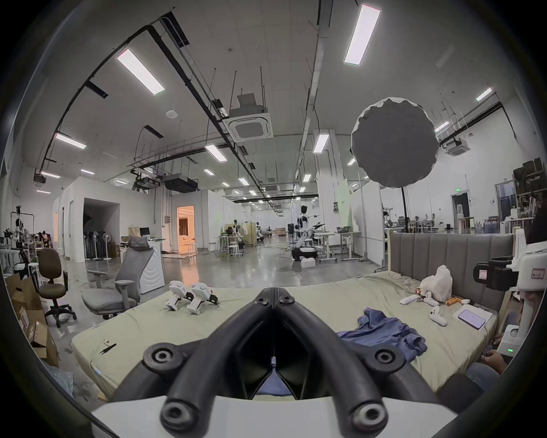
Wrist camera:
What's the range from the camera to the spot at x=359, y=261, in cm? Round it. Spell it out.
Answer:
Three hundred fifty centimetres
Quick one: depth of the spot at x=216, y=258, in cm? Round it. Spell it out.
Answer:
Five hundred sixty-two centimetres
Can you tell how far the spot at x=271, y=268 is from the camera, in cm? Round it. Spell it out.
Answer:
Three hundred eighty-five centimetres
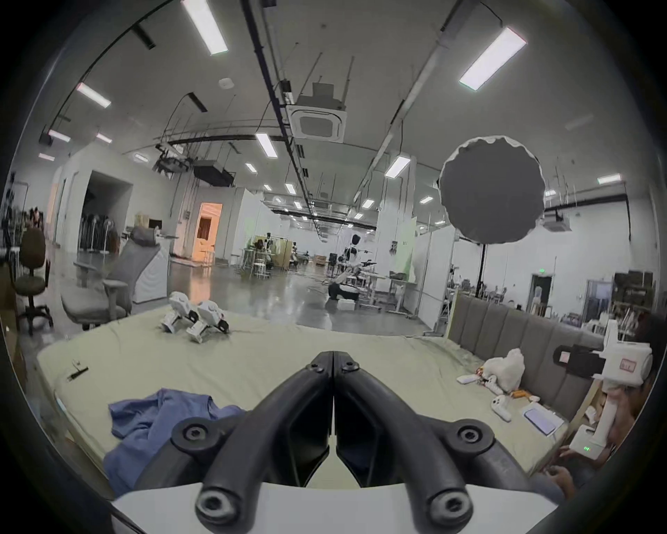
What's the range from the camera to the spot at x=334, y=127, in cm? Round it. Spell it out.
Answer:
Two hundred ninety-nine centimetres
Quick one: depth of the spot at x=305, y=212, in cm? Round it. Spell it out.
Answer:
Eight hundred twenty-seven centimetres
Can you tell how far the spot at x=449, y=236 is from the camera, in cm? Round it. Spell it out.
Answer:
Two hundred seventy-eight centimetres
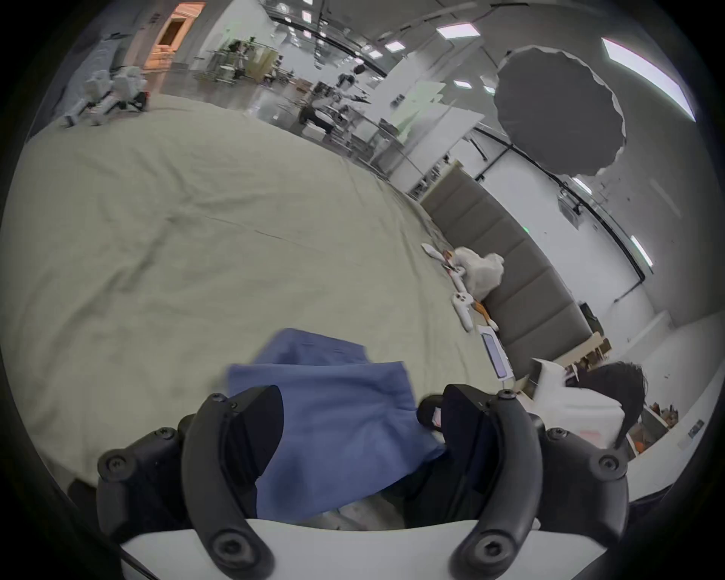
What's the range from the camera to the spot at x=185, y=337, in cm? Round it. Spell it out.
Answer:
Seventeen centimetres
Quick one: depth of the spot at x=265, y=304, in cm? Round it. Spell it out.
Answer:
Twenty-six centimetres
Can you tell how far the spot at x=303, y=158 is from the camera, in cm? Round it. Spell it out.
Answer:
Sixty-three centimetres
